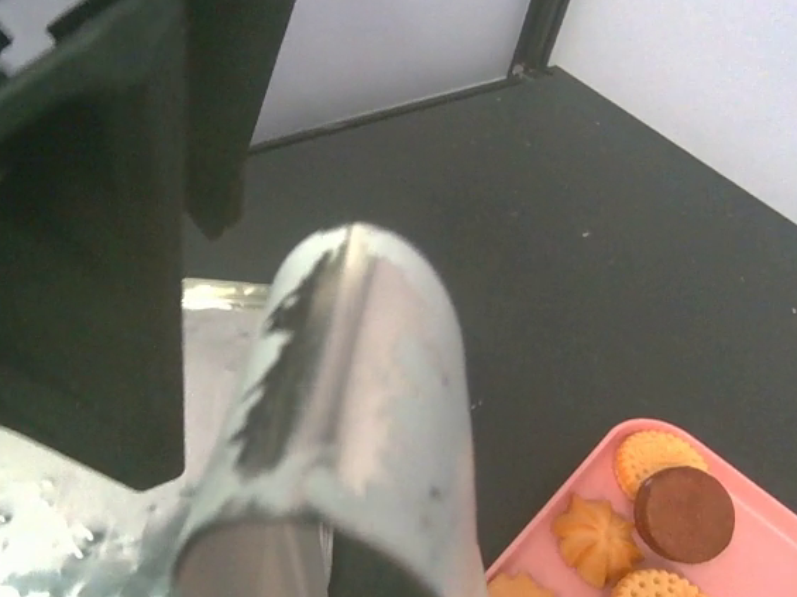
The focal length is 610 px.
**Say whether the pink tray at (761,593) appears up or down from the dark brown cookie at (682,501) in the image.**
down

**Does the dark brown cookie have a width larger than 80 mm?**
no

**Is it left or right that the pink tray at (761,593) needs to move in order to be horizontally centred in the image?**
left

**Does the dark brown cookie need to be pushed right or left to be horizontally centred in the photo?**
left

